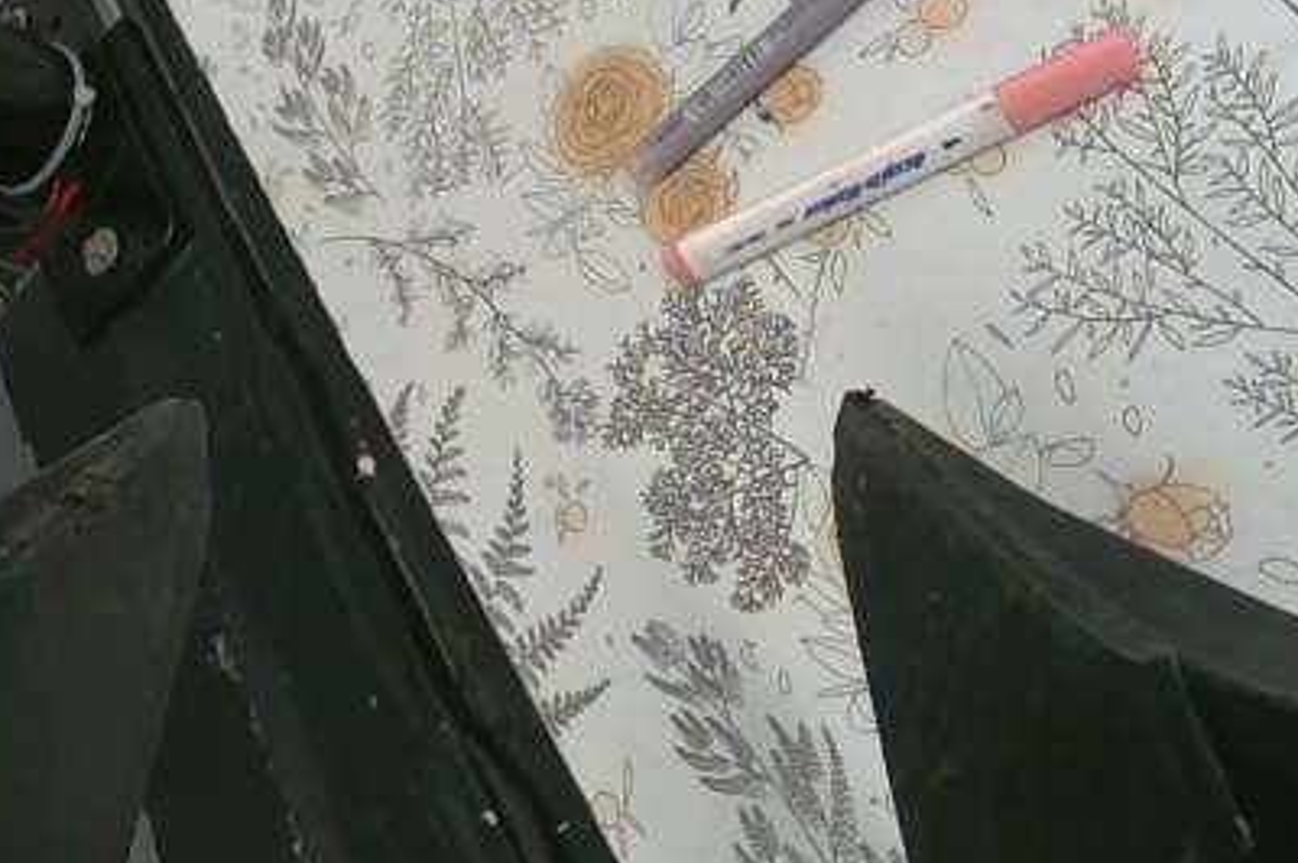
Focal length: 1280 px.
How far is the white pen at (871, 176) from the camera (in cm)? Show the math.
Real span ≈ 12.1 cm
Endpoints: (672, 274), (1135, 47)
Span in pixels = sqrt((1135 - 672)^2 + (274 - 47)^2) = 516 px
Distance = focal length * real span / span in pixels = 1280 * 12.1 / 516 = 30.0 cm
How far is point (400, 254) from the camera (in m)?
0.40
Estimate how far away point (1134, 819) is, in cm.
7.5
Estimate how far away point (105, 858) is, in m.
0.11
